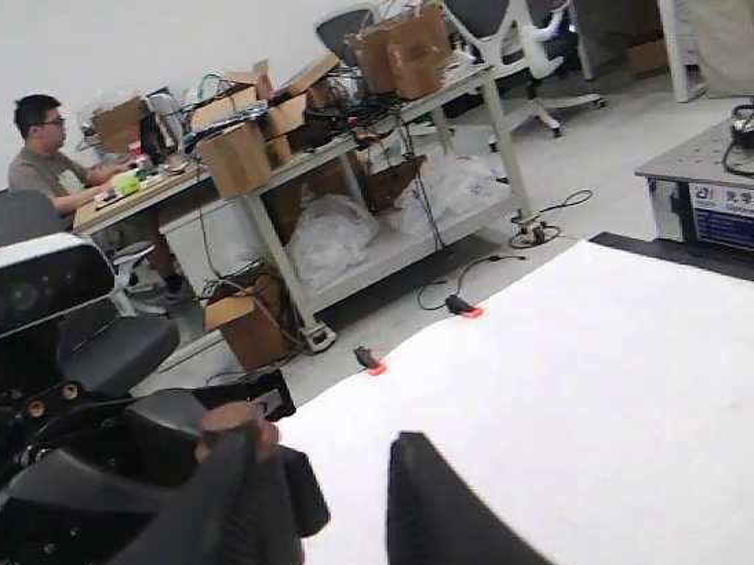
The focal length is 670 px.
<question>Looking at the picture, what's the actual width of the box at (235, 155)?</question>
<answer>0.7 feet</answer>
<question>What's the range from the camera to the box at (235, 155)?</question>
<answer>8.0 feet</answer>
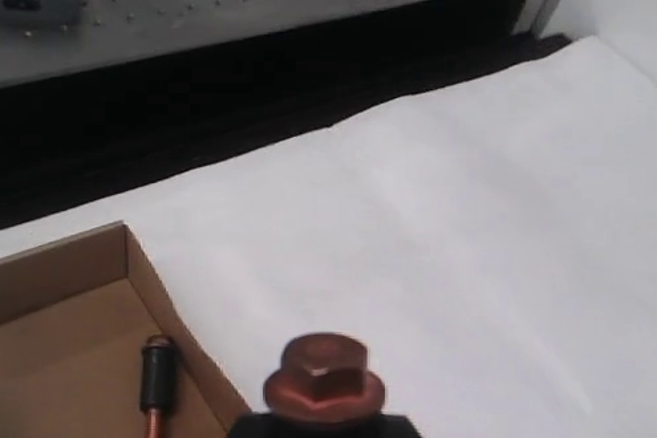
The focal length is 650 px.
<question>What's the range from the camera to the copper bolt at (324, 382)?</question>
<answer>0.3 feet</answer>
